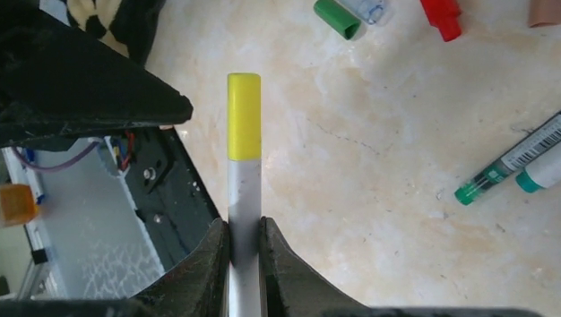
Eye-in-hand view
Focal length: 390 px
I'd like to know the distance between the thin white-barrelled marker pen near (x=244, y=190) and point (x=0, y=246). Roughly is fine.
515 centimeters.
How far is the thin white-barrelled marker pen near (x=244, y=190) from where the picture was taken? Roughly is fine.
14 centimeters.
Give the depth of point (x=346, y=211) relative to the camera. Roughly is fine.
26 centimeters.
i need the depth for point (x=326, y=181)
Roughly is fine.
27 centimeters.
